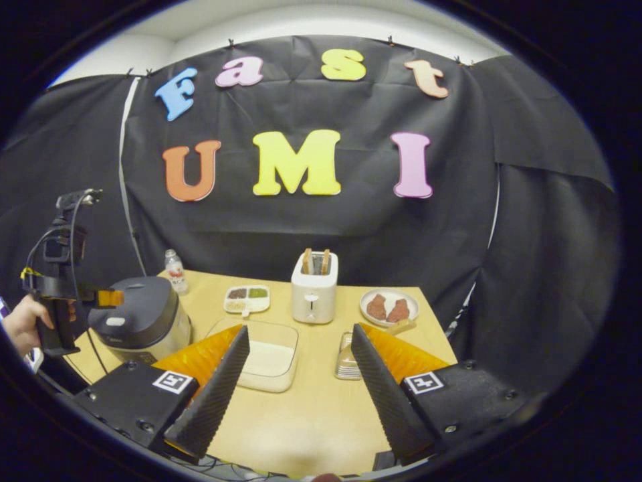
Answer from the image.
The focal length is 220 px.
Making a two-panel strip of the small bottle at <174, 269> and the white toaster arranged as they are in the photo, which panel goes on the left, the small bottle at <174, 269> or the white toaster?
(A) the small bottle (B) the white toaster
A
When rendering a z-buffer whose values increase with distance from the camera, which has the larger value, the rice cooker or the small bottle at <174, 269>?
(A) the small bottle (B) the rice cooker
A
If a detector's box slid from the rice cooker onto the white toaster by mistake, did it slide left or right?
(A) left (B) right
B
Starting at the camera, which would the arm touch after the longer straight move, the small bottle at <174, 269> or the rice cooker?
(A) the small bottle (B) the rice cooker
A
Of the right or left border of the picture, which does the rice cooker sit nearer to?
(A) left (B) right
A
